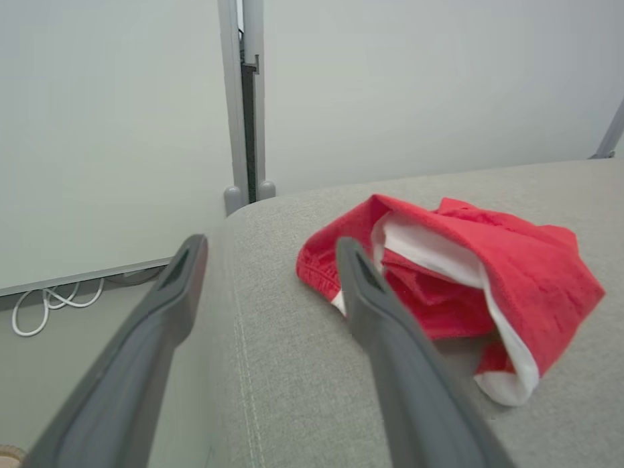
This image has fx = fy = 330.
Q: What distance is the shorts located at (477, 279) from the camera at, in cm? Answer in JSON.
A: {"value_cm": 18.7}
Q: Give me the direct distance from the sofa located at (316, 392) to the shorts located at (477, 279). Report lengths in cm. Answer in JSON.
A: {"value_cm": 13.0}
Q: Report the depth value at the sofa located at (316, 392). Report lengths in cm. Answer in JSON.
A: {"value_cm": 23.2}
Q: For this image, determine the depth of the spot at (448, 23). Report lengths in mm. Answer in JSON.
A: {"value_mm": 676}
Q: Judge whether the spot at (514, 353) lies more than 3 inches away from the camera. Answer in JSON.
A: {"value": true}
